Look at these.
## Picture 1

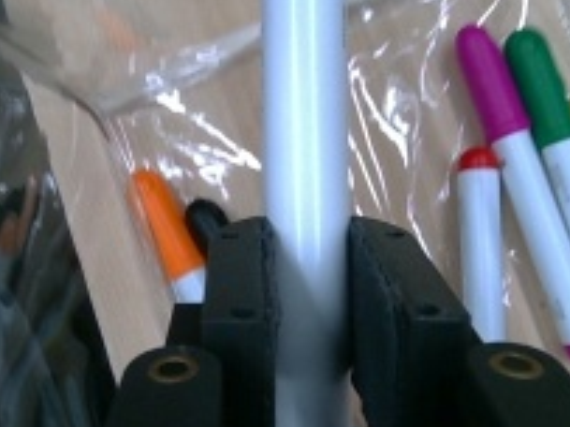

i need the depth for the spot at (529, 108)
9.3 inches
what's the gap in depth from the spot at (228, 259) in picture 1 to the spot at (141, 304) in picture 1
6.1 inches
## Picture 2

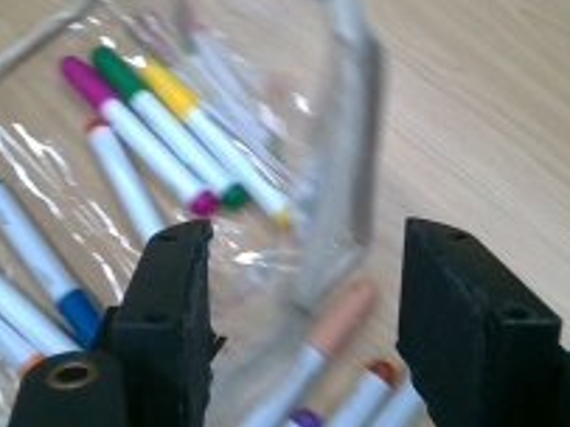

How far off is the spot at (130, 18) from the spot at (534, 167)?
10.4 inches
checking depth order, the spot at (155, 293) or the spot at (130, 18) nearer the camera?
the spot at (155, 293)
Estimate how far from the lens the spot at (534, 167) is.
14.0 inches
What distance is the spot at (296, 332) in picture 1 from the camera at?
4.2 inches
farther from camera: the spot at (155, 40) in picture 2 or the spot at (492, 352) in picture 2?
the spot at (155, 40) in picture 2
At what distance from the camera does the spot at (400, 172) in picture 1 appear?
9.7 inches
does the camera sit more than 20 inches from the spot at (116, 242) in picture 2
no
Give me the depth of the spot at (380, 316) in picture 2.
12.7 inches
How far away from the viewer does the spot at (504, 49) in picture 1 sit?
9.6 inches
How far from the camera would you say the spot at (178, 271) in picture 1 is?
9.2 inches
